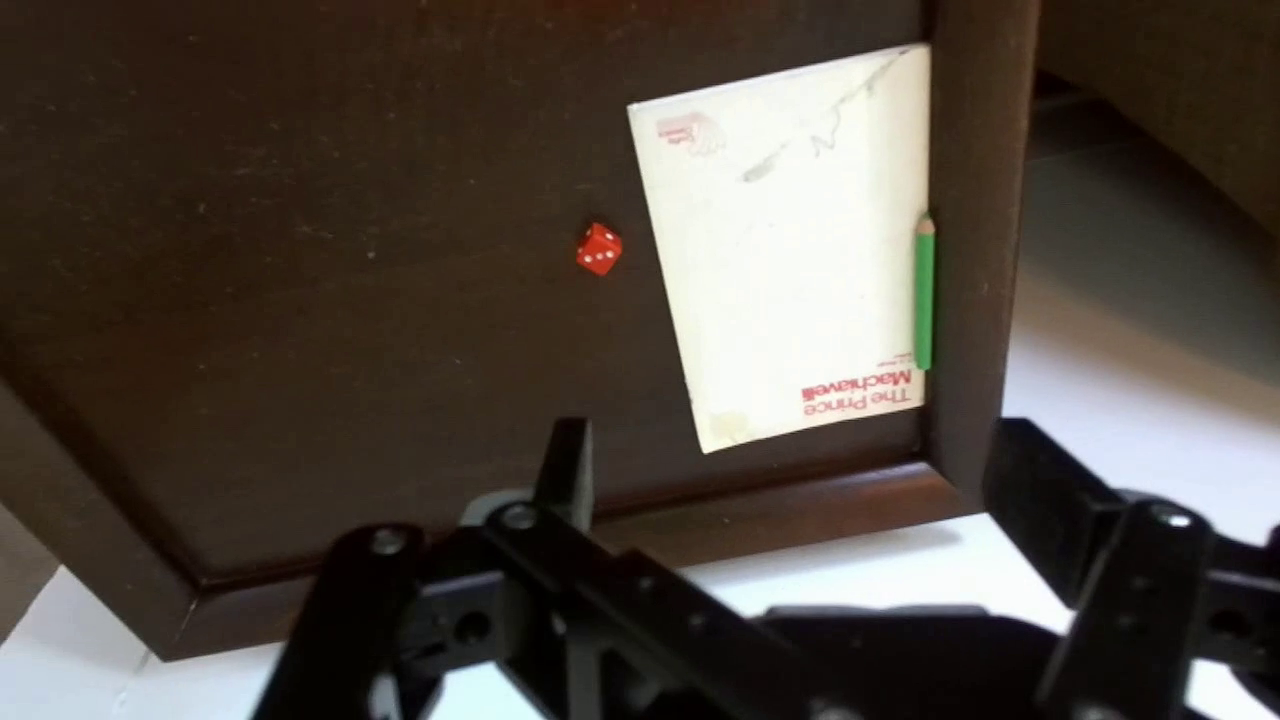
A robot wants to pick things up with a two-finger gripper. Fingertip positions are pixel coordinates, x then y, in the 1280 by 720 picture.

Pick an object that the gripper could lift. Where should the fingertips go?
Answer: [[199, 595], [285, 649]]

